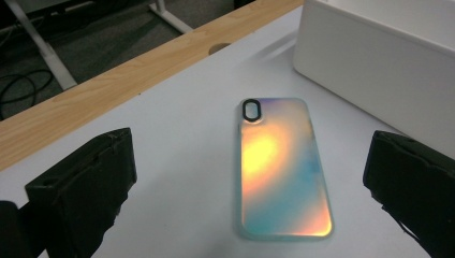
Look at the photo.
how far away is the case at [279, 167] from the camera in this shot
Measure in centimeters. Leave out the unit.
21.7
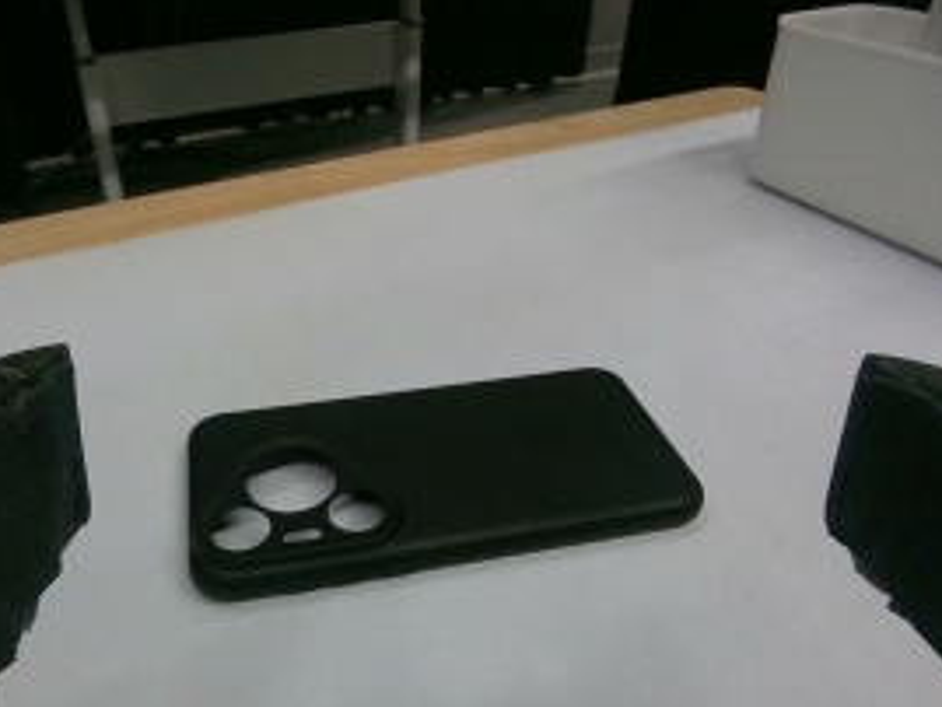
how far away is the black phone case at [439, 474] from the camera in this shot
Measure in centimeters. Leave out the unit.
24.8
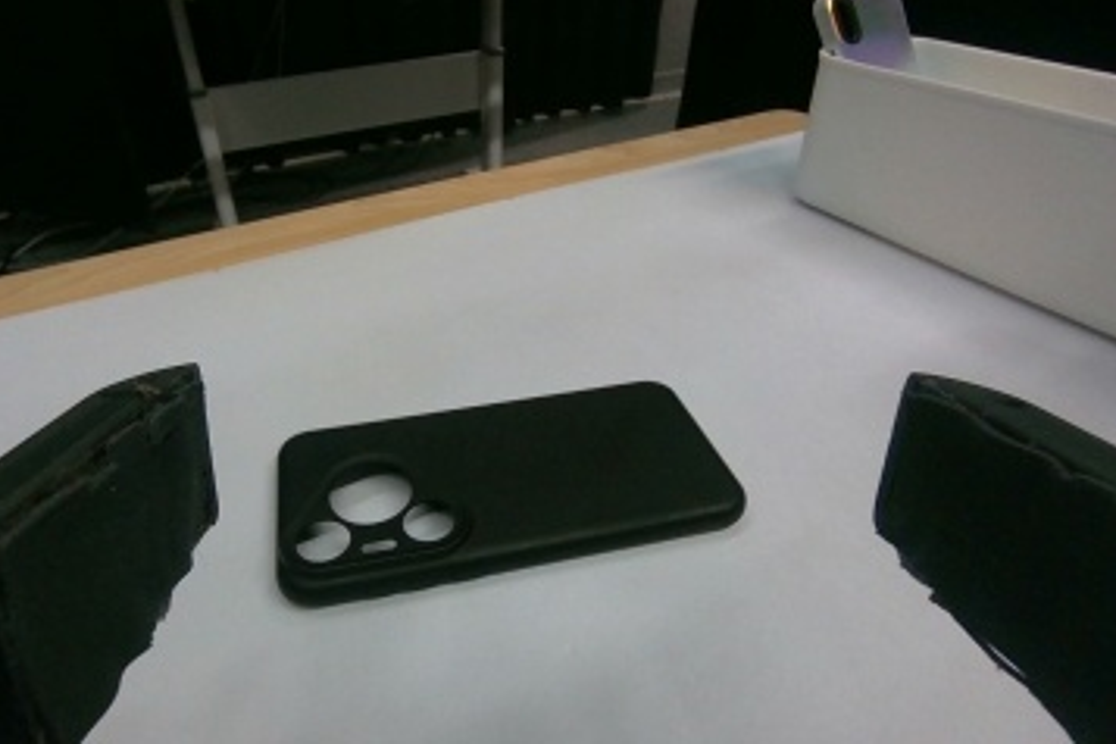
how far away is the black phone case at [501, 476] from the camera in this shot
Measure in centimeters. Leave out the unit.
24.8
